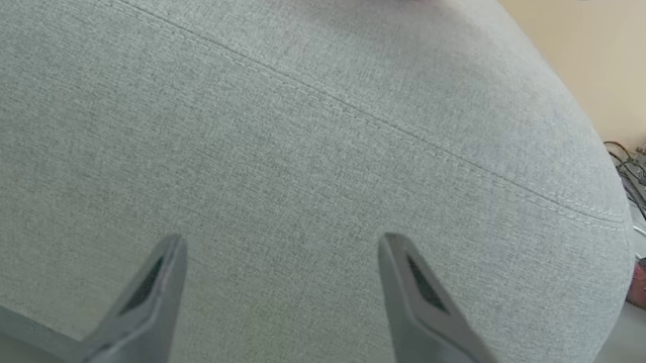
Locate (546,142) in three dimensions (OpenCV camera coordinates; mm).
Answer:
(123, -21, 282)

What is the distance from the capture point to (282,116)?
0.793 feet

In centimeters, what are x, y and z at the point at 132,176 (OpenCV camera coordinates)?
(-9.6, -0.3, 23.8)

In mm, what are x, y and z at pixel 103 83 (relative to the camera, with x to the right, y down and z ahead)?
(-107, -48, 233)

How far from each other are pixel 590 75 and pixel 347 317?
1431 millimetres

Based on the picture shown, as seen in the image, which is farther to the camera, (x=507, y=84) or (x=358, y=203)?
(x=507, y=84)

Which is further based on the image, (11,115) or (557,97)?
(557,97)

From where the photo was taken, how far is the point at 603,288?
269 mm

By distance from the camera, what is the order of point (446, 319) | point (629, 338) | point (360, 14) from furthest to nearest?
point (629, 338) > point (360, 14) > point (446, 319)

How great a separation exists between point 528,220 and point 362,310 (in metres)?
0.096

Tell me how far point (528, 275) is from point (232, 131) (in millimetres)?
167

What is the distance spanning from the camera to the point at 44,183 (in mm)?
242

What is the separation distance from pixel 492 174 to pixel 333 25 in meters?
0.117

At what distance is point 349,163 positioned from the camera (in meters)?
0.243

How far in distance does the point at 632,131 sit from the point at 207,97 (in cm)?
157.2

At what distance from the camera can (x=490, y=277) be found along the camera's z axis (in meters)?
0.250

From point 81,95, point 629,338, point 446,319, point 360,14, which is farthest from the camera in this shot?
point 629,338

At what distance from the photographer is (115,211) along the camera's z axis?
0.243m

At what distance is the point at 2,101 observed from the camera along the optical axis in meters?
0.233

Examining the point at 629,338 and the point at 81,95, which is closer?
the point at 81,95

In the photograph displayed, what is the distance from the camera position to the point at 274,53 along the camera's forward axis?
250 millimetres

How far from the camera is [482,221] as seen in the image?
0.250 m

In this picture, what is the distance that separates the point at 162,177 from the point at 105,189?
0.105ft
